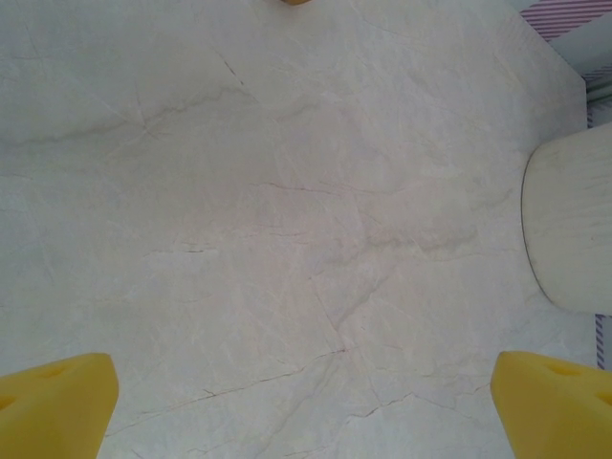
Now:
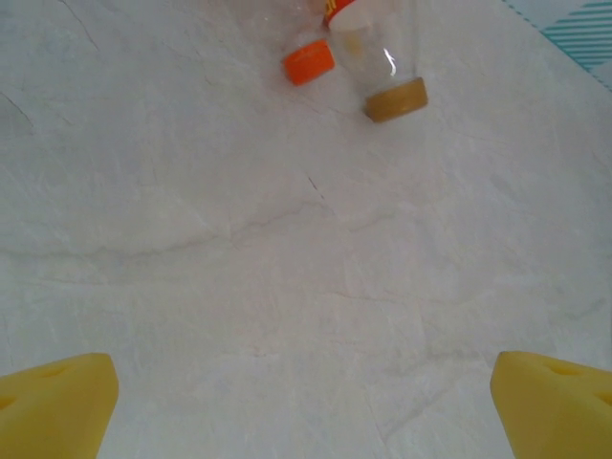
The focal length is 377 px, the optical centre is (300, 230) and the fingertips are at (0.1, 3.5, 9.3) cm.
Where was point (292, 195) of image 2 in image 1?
[208, 80]
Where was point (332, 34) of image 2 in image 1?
out of view
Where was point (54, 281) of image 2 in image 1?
out of view
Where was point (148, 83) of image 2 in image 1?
out of view
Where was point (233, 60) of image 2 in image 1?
out of view
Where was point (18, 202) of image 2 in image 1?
out of view
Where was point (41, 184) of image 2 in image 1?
out of view
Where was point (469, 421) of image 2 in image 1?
[411, 303]
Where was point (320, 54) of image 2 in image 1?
out of view
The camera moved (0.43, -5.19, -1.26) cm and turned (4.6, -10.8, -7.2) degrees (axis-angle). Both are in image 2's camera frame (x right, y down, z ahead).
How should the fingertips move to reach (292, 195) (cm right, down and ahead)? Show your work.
Same point in image 1: (208, 80)
Lens distortion: small
With the camera's turn undone = (208, 80) rotated by (-4.6, 10.8, 7.2) degrees = (299, 112)
Parallax in y = 112 - 195 = -83 px
Pixels from centre = 112 - 230 = -118 px
Depth = (focal length * move down - pixels from centre * move ahead) / parallax = (377 * (-5.19) - (-118) * (-1.26)) / (-83) = (-1956.63 - 148.68) / (-83) = -2105.31 / (-83) = 25.4 cm
Right of the camera = (x - centre x) * depth / focal length = (292 - 300) * 25.4 / 377 = -0.5 cm
Down from the camera = (y - centre y) * depth / focal length = (195 - 230) * 25.4 / 377 = -2.4 cm
Offset = (right, down, depth) - fingertips = (-0.5, -2.4, 25.4) - (0.1, 3.5, 9.3) = (-0.6, -5.9, 16.1) cm
Would the fingertips close on that exact spot? no
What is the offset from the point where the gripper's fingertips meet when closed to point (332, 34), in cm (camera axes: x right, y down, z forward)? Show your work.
Same point in image 1: out of view, so can't triangulate
Depth ~ 25.4 cm
Right of the camera = (x - centre x) * depth / focal length = (332 - 300) * 25.4 / 377 = 2.2 cm
Down from the camera = (y - centre y) * depth / focal length = (34 - 230) * 25.4 / 377 = -13.2 cm
Offset = (right, down, depth) - fingertips = (2.2, -13.2, 25.4) - (0.1, 3.5, 9.3) = (2.1, -16.7, 16.1) cm
Would the fingertips close on that exact spot? no
